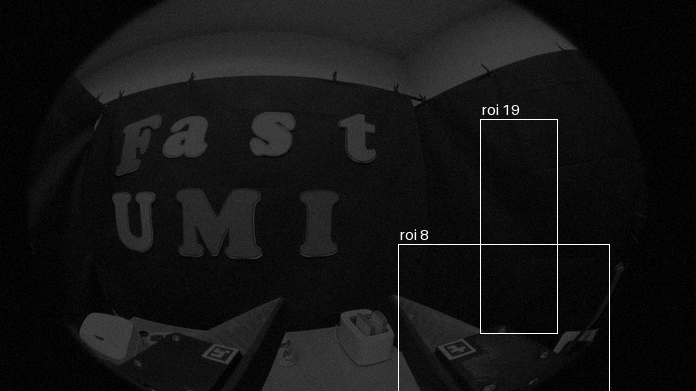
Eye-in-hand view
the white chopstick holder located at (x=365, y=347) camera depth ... 427 mm
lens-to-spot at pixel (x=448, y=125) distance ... 988 mm
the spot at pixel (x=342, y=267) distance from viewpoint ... 859 mm
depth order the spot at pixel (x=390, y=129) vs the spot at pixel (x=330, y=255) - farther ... The spot at pixel (x=390, y=129)
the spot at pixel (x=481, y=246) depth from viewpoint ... 735 mm
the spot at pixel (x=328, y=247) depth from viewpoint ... 846 mm
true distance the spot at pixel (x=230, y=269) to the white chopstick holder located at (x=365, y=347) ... 605 mm
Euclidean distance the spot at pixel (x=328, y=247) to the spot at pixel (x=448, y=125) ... 938 mm
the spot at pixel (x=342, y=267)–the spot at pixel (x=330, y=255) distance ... 84 mm
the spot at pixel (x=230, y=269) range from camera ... 699 mm
